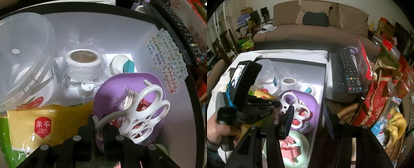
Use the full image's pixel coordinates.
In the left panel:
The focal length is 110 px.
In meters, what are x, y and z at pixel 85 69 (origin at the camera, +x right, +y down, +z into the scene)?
(-0.026, -0.021, 0.155)

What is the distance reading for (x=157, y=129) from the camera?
0.168 metres

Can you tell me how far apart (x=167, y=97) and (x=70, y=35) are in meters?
0.198

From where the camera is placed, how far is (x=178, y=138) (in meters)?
0.138

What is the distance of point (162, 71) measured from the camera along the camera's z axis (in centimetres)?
17.6

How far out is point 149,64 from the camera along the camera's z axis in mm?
204

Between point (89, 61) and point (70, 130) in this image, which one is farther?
point (89, 61)

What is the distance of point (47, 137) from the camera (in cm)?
10.9

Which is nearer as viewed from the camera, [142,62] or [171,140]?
[171,140]

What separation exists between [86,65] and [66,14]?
0.264 ft

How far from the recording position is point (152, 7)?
0.182 meters

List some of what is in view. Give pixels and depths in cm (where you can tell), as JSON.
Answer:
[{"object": "yellow packet", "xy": [50, 122], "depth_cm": 11.8}, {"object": "black-rimmed white container", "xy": [107, 29], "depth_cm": 16.3}, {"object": "tape roll", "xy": [84, 61], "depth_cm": 15.5}, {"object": "purple dish", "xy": [133, 86], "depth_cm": 15.0}, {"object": "clear tub", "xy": [9, 60]}]

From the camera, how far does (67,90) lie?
0.514ft

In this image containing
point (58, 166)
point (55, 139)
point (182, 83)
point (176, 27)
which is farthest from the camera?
point (176, 27)

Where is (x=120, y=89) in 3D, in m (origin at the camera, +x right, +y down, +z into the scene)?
(0.023, 0.008, 0.145)

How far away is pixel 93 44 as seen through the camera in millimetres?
189

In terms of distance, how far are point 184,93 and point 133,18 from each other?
14.6 centimetres

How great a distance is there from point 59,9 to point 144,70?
0.649 feet
